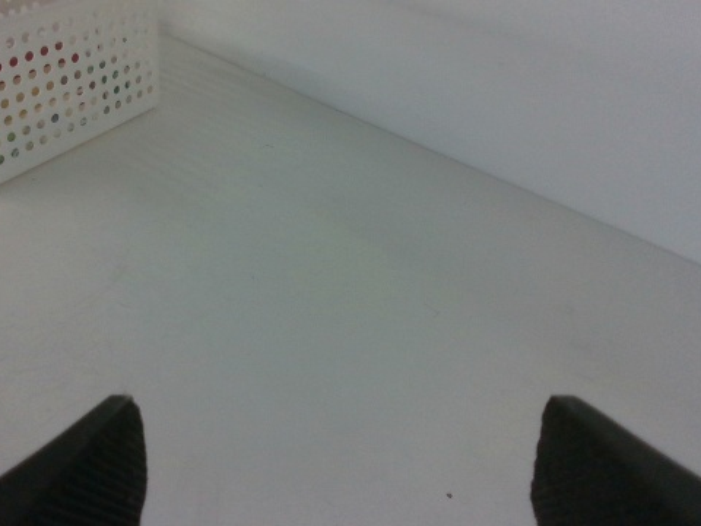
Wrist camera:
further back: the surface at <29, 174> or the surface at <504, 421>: surface at <29, 174>
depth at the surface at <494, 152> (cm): 65.4
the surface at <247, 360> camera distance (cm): 44.1
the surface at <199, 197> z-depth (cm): 58.5
